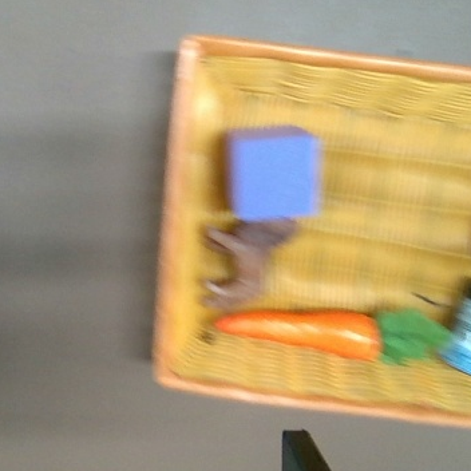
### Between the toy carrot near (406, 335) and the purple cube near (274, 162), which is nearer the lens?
purple cube

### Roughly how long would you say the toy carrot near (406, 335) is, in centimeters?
17.7

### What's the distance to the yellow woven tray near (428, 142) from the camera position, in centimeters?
43.6

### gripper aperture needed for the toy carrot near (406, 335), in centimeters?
3.7

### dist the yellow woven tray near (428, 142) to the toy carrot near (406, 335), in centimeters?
16.8

